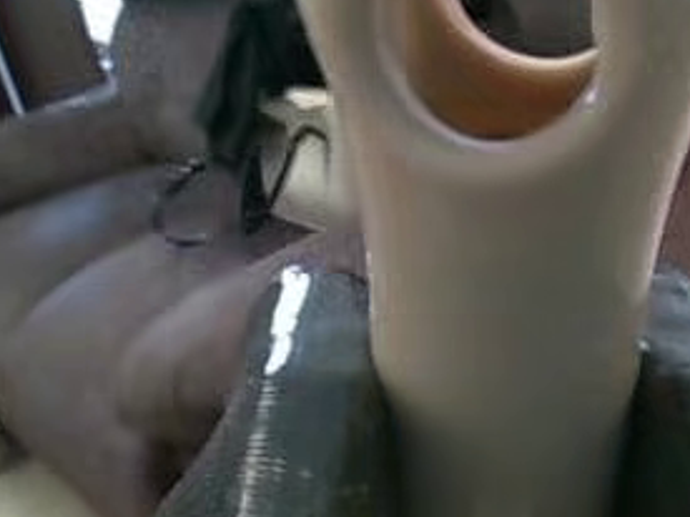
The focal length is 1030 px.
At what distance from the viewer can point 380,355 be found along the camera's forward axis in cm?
7.8

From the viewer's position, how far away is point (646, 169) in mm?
65

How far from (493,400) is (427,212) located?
1.5cm

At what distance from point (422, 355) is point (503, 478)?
0.037ft

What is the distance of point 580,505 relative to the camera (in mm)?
78

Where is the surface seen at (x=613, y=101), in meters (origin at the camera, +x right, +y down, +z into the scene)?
(0.017, -0.010, 0.062)

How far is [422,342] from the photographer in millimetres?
73

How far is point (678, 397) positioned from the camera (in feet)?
0.247

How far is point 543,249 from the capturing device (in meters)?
0.066

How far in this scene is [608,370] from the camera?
7.3cm

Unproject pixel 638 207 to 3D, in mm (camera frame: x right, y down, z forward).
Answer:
(20, -3, 67)

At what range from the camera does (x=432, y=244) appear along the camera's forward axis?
0.068m

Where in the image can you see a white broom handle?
(508, 48)
